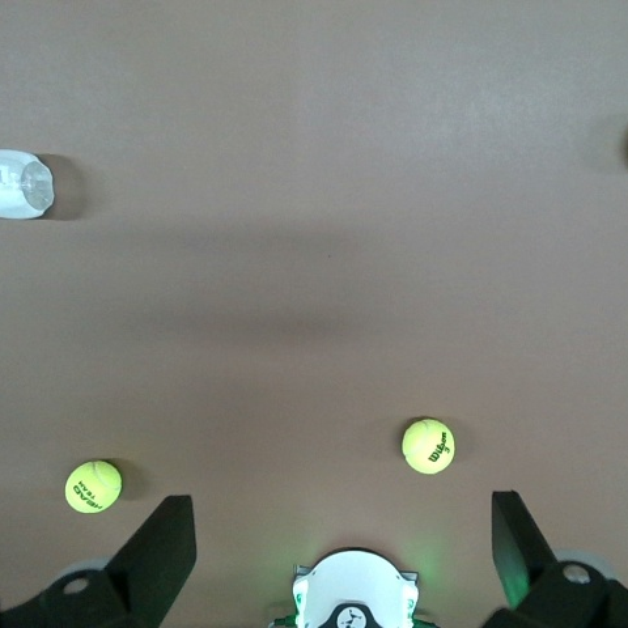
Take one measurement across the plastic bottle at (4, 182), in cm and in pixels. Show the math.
Physical size: about 7.6 cm
Opposite edges: (4, 149), (4, 217)
Size in the image = 217 - 149 = 68 px
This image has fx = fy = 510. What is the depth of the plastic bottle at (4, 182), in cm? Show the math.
Depth = focal length * physical size / size in the image = 510 * 7.6 / 68 = 57.0 cm
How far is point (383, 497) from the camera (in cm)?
72.5
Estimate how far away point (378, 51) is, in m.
0.549
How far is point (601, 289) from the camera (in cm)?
62.6
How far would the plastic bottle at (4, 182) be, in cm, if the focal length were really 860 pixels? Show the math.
Depth = focal length * physical size / size in the image = 860 * 7.6 / 68 = 96.1 cm
